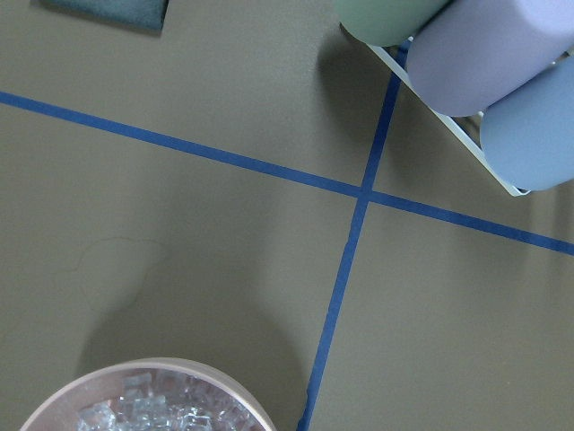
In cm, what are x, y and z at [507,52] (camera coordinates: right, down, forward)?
(12.4, -9.1, 23.4)

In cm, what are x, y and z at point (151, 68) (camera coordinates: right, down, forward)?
(-12.4, -13.1, 37.4)

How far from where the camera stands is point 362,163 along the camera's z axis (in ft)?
1.213

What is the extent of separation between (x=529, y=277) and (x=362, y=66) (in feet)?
0.781

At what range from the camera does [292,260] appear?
0.367 metres

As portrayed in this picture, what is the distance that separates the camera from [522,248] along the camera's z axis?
1.202 ft

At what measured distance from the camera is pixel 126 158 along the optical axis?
0.371m

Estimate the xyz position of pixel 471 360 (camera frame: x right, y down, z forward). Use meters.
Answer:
(0.161, 0.128, 0.363)

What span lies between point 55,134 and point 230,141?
15.9cm

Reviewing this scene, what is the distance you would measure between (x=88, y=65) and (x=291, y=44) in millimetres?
184

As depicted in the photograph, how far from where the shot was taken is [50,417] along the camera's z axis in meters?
0.284

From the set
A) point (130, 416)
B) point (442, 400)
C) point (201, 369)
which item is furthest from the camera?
point (442, 400)

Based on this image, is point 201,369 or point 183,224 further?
point 183,224

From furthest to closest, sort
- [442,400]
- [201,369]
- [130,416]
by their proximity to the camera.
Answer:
[442,400], [130,416], [201,369]

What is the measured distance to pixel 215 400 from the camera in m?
0.329

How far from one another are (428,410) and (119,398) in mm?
260

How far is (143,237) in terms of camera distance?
369 millimetres

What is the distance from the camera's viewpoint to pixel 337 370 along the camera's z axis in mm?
364

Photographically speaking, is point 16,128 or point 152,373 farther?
point 16,128

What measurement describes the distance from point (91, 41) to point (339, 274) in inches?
12.09

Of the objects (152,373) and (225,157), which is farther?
(225,157)

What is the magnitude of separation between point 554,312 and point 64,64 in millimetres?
491

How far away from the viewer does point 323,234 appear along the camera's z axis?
368mm
